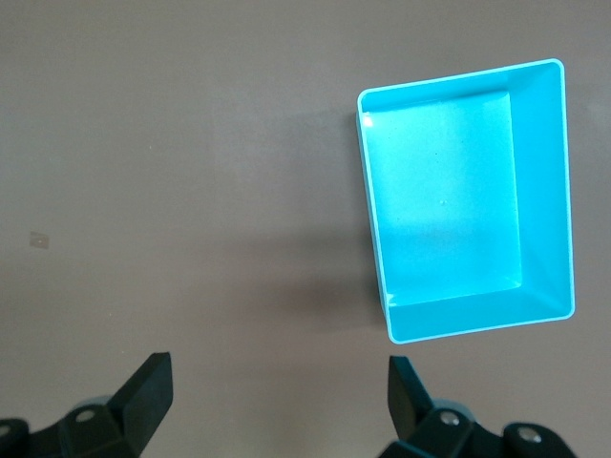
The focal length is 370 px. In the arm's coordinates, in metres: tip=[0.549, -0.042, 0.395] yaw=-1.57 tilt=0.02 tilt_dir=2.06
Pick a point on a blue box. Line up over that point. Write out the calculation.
Blue box: pixel (563, 191)
Spot straight below the gripper: (303, 237)
Error right in the picture ~ 0.323 m
Error up in the picture ~ 0.067 m
Picture right, in the arm's axes = (cos(yaw), sin(yaw)) = (cos(-1.57), sin(-1.57)) = (0.001, -1.000)
Picture up, in the arm's axes = (-sin(yaw), cos(yaw)) = (1.000, 0.001)
Move = error right * picture right + error up * picture up = 0.323 * (0.001, -1.000) + 0.067 * (1.000, 0.001) = (0.067, -0.323) m
Target = tip + move = (0.549, -0.042) + (0.067, -0.323) = (0.616, -0.365) m
Length of the move = sqrt(0.067**2 + (-0.323)**2) = 0.330 m
Already lined up (within 0.02 m)? 0.330 >= 0.02, so no
